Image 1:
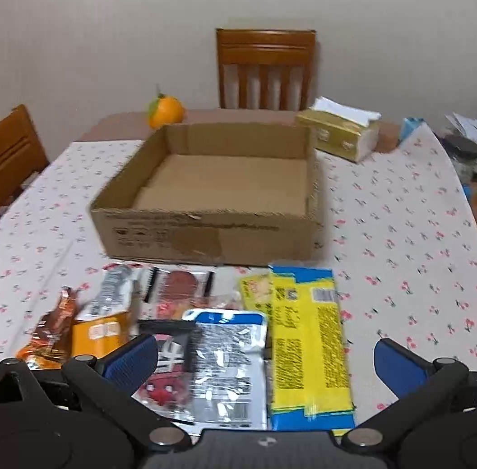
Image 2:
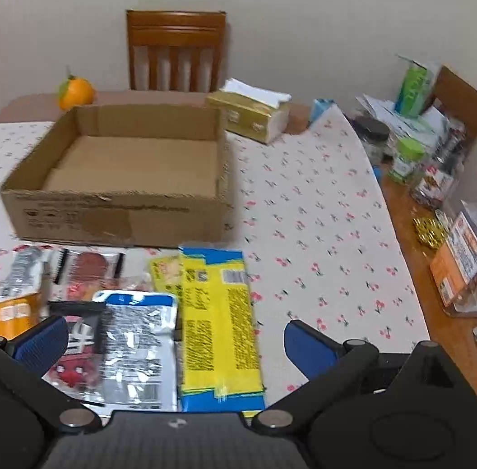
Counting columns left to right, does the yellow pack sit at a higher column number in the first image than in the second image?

yes

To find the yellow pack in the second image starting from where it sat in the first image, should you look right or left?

left

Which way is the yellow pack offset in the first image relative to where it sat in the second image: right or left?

right

